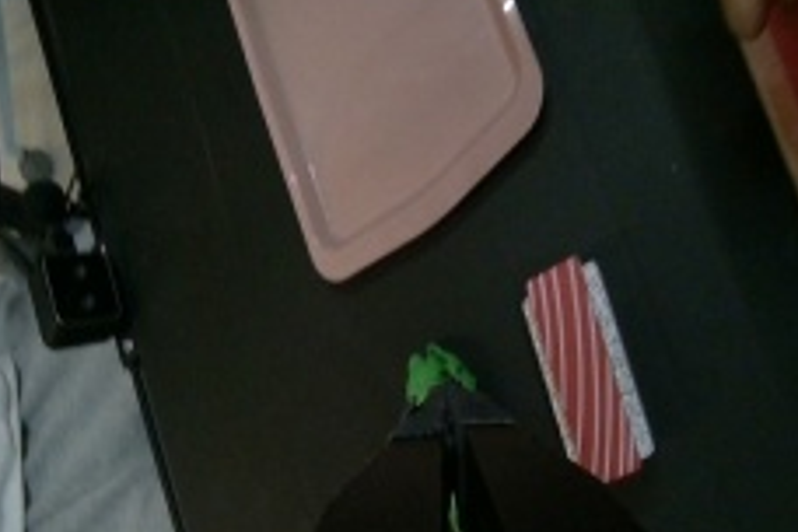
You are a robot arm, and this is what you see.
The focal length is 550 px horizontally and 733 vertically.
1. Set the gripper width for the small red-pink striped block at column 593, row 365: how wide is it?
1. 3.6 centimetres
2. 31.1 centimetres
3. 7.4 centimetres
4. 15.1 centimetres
1
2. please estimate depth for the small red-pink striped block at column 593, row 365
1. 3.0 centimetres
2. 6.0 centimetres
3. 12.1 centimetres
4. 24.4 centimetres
4
